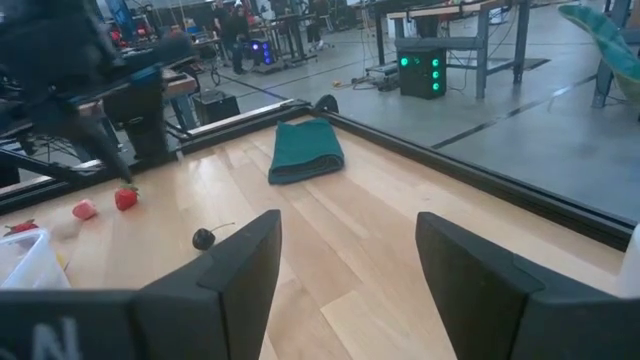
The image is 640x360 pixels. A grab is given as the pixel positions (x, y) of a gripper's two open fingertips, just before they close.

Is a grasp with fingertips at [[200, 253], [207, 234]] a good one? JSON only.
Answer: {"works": true}

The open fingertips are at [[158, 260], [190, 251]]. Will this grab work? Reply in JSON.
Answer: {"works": false, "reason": "misses"}

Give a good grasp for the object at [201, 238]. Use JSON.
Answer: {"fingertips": [[195, 261], [213, 227]]}

